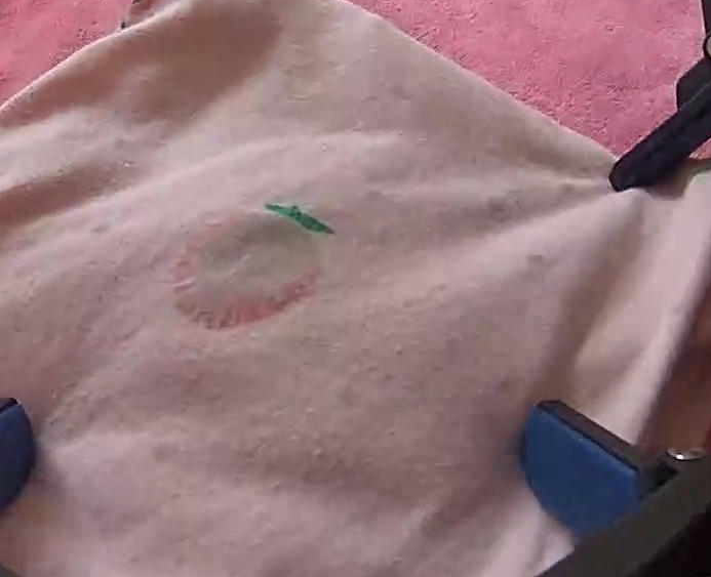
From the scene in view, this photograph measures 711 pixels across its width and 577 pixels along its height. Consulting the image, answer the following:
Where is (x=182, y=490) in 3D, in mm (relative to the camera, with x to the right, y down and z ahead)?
(-33, 39, 141)

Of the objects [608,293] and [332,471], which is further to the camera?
[608,293]

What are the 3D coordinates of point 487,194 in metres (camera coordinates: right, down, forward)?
(0.033, -0.023, 0.186)

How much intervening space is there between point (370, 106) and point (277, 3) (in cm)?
4.5

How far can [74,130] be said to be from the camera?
18.3 centimetres

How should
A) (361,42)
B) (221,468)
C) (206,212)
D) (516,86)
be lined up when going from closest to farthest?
(221,468) → (206,212) → (361,42) → (516,86)

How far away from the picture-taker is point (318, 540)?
0.470 feet

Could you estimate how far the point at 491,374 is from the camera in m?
0.158

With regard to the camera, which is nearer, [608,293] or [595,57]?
[608,293]

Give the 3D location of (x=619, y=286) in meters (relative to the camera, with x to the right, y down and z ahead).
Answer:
(0.061, 0.000, 0.171)

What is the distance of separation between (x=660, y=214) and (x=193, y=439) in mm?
127

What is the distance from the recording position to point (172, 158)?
17.9 centimetres

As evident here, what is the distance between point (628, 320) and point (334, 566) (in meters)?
0.082

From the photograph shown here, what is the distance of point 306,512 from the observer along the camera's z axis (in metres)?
0.145

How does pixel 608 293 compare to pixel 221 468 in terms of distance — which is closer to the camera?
pixel 221 468

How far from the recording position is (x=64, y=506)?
135 mm

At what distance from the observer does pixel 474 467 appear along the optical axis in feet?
0.501

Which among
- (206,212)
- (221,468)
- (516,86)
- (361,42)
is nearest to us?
(221,468)

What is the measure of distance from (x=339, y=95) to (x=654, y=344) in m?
0.102

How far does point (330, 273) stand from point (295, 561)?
61 millimetres

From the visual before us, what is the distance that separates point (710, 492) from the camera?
0.087 meters

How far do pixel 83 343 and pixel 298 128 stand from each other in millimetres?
78

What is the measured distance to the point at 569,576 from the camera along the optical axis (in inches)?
2.93
